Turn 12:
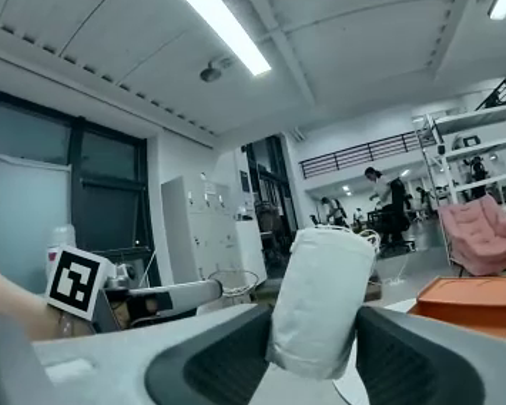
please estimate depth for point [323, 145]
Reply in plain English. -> It's about 5.26 m away.
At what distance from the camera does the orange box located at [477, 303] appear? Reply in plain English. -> Roughly 0.26 m from the viewpoint.
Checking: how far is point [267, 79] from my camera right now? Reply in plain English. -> Around 2.56 m.
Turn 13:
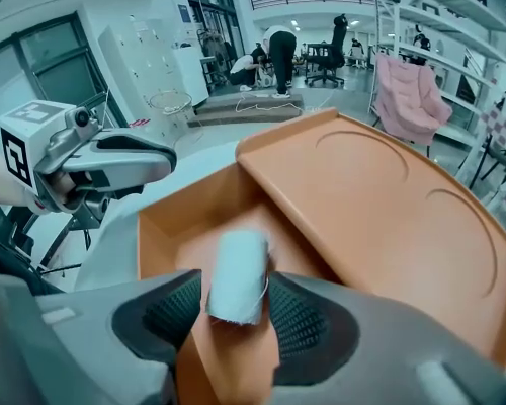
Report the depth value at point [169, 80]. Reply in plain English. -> Estimated at 1.73 m.
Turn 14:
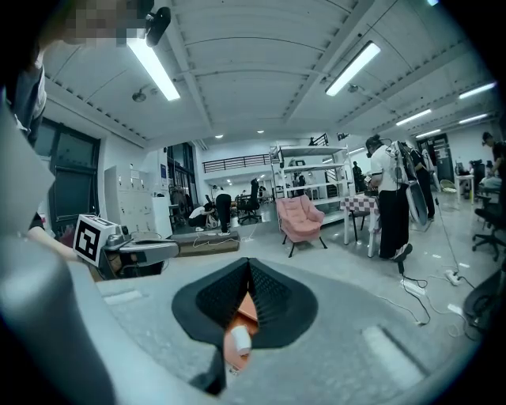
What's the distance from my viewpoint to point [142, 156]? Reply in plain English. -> I'd say 2.45 m.
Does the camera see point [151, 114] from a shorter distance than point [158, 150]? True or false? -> true
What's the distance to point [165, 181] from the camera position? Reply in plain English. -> Maybe 3.56 m.
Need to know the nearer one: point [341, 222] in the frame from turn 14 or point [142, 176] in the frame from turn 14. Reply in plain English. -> Point [142, 176] in the frame from turn 14 is nearer.
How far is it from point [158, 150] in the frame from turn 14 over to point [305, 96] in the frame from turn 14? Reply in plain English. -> ~4.31 m
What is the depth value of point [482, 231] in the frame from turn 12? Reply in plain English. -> Its depth is about 1.32 m.
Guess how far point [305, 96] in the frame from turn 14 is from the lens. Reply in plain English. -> About 1.71 m from the camera.
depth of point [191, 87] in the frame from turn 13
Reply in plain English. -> Point [191, 87] in the frame from turn 13 sits about 2.14 m away.
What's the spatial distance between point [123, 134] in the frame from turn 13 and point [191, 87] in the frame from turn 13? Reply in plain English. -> Best guess: 2.94 m.
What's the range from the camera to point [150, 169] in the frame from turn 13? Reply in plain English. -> Depth: 0.12 m.
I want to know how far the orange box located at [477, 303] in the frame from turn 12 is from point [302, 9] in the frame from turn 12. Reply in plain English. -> About 2.39 m.
